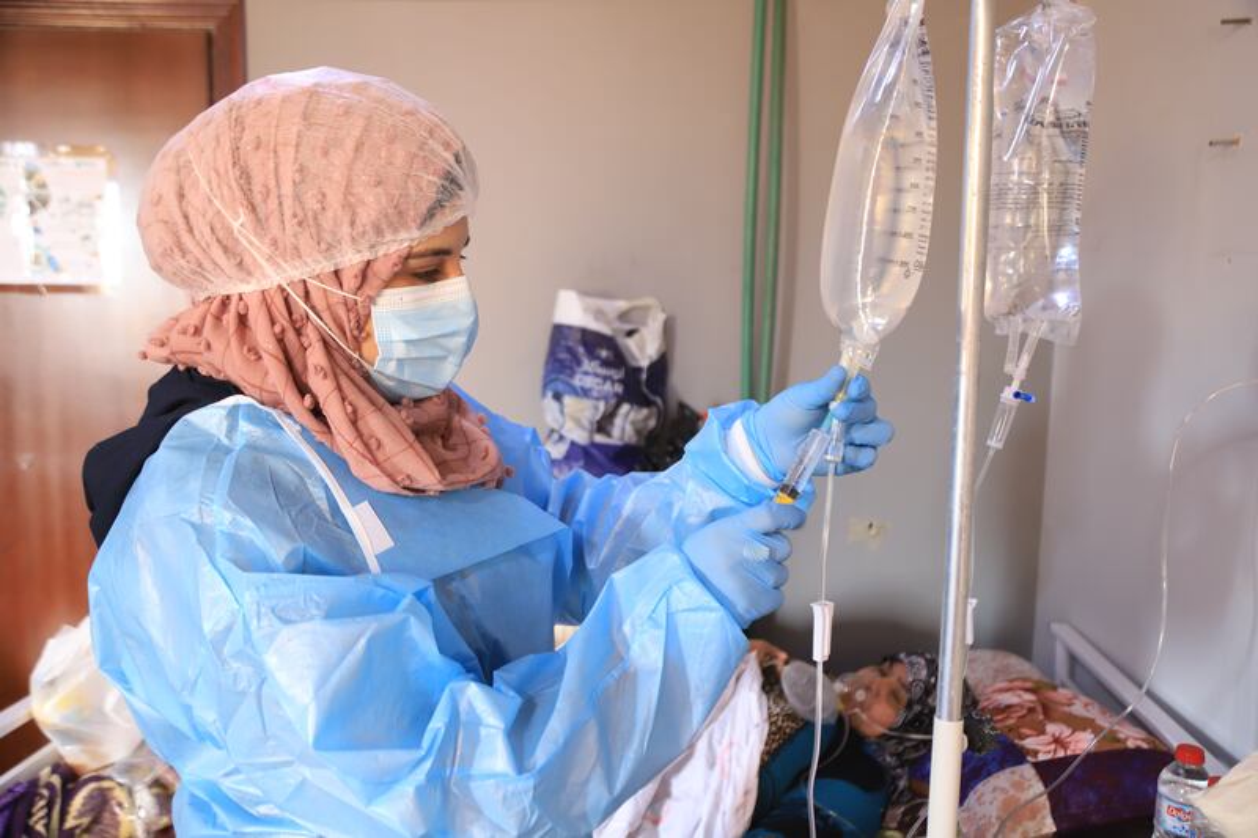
**From the image, estimate how long the white hair net located at (299, 181) really is. I need it in inches. Number only.**
11.4

**The syringe located at (816, 445) — how long is it, in inches? Number only.**
5.2

**need distance the blue latex glove located at (810, 414) to the plastic bag located at (603, 382)
I need it in inches. Number only.**
42.8

**Where along the depth axis is the plastic bag located at (603, 382), counting from the camera, in inches? Number only.**
87.7

